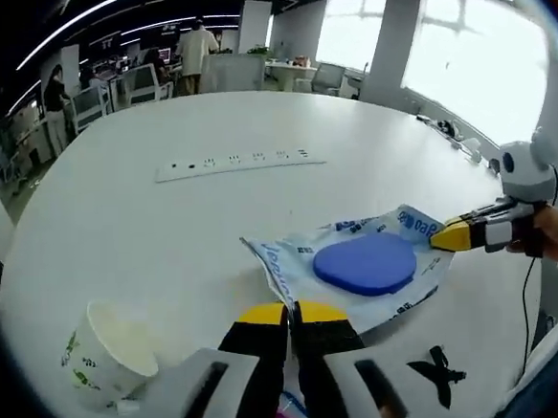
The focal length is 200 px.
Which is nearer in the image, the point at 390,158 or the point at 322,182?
the point at 322,182

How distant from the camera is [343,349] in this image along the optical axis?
59 mm

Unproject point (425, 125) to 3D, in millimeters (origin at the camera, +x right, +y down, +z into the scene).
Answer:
(863, -506, 897)

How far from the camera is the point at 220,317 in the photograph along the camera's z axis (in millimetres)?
149

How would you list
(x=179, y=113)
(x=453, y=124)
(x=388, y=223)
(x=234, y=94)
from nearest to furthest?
(x=388, y=223), (x=179, y=113), (x=234, y=94), (x=453, y=124)

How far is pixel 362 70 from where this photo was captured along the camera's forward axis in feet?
8.048

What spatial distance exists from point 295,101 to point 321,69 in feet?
7.946

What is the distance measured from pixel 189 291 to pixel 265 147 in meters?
0.284

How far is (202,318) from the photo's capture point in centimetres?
14.6

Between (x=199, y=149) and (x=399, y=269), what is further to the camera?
(x=199, y=149)

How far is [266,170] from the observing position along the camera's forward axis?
31.0cm

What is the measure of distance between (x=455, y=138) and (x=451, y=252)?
1.415 metres

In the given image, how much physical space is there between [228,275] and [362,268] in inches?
4.90

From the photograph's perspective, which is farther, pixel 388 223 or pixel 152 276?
pixel 388 223

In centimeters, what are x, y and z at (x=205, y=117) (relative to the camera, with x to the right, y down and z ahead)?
(-20.0, -24.5, 47.6)

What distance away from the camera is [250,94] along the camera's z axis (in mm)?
698

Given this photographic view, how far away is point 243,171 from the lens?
0.302 m

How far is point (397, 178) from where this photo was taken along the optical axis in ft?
1.147

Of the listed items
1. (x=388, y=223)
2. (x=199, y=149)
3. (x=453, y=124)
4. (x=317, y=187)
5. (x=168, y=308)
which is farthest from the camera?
(x=453, y=124)

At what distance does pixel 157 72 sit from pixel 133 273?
8.528 ft

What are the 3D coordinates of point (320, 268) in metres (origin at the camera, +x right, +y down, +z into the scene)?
(0.034, 0.050, 0.162)

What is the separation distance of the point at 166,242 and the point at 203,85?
1406mm

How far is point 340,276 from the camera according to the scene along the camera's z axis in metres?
0.157
